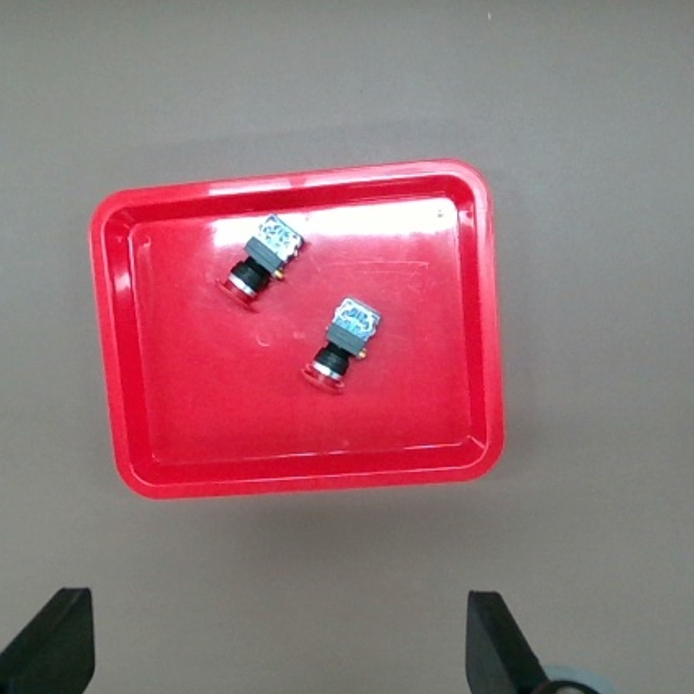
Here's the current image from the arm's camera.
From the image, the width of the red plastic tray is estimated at 33.0 centimeters.
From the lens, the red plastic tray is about 56.7 centimeters away.
